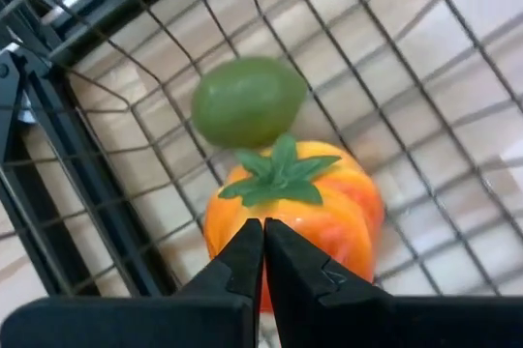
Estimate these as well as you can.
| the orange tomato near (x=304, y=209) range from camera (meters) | 0.116 |
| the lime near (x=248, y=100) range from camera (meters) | 0.149 |
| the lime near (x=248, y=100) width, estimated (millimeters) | 51 |
